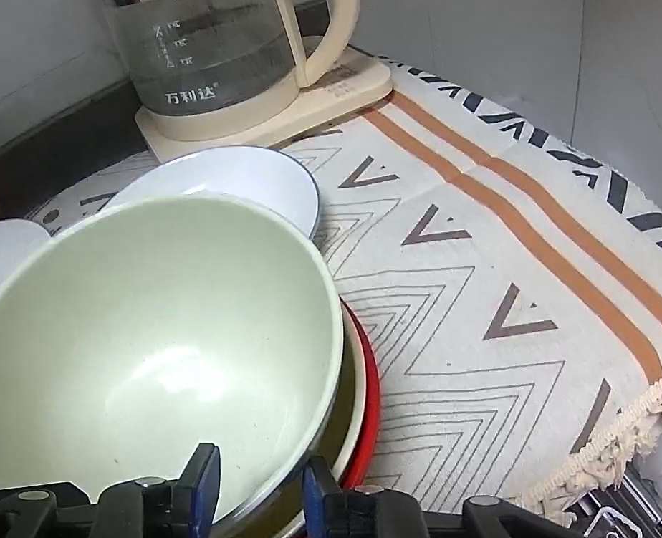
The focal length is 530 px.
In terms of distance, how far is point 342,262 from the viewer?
0.354 m

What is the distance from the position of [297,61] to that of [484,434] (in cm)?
34.0

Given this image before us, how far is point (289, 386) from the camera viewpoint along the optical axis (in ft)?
0.616

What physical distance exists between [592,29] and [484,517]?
3.486 feet

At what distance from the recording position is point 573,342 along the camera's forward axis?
291mm

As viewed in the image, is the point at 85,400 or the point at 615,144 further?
the point at 615,144

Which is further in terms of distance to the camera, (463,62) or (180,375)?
(463,62)

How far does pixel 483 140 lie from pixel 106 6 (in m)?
0.330

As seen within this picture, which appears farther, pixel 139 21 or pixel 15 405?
pixel 139 21

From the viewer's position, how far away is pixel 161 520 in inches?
3.52

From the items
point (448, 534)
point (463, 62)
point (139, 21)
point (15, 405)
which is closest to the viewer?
point (448, 534)

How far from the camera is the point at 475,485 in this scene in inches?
9.65

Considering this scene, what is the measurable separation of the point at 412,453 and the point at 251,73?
313mm

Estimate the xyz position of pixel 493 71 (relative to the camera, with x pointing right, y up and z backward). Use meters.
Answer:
(0.283, 0.340, -0.845)

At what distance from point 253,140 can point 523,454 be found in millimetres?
318

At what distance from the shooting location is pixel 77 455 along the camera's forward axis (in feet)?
0.607

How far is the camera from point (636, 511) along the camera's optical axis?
66.2cm

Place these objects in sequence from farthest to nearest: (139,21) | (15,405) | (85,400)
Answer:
1. (139,21)
2. (85,400)
3. (15,405)

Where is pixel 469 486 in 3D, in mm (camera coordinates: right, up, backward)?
(72, -105, -245)

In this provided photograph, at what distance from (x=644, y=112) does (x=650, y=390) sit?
2.688 ft

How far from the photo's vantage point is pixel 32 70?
475 millimetres

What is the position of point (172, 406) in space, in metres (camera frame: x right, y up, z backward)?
(-0.064, -0.055, -0.205)

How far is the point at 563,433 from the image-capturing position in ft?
0.845
